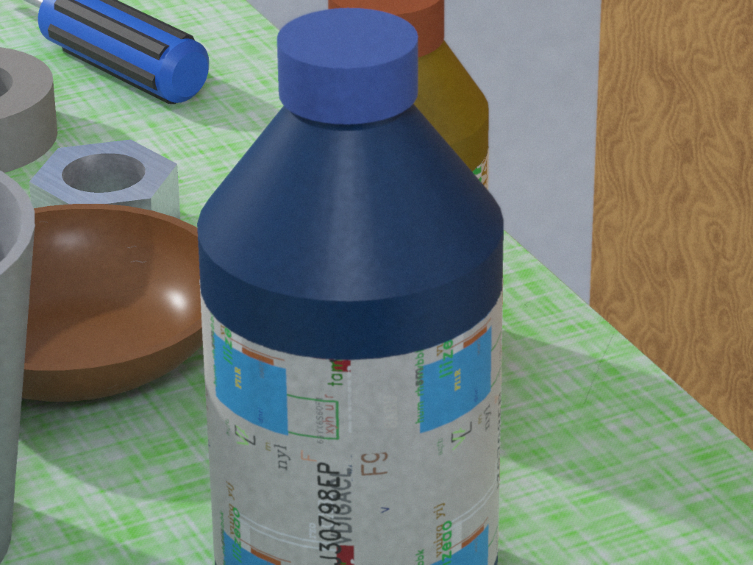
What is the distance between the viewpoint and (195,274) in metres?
0.719

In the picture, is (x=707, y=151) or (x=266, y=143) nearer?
(x=266, y=143)

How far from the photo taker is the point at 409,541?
0.570 meters

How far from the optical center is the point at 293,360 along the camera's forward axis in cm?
54.6

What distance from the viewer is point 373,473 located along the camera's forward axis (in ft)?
1.832

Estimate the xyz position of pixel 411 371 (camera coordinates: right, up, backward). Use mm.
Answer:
(7, -19, -548)

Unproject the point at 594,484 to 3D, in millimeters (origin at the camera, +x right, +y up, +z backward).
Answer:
(56, -52, -655)

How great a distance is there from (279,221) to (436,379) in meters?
0.049

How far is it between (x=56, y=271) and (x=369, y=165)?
216 millimetres

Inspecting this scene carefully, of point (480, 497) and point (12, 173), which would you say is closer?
point (480, 497)

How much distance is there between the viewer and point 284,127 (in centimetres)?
54.6

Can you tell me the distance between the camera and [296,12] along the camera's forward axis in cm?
263.7

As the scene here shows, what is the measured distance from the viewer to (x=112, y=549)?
2.075 ft

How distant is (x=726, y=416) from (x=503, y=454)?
41.6cm

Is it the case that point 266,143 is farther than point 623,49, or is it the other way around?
point 623,49

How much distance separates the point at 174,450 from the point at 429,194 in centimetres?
15.5

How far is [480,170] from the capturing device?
667mm

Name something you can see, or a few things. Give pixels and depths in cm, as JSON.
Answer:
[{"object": "screwdriver", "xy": [127, 45], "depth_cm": 84.1}, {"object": "bottle", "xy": [352, 319], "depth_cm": 53.8}]
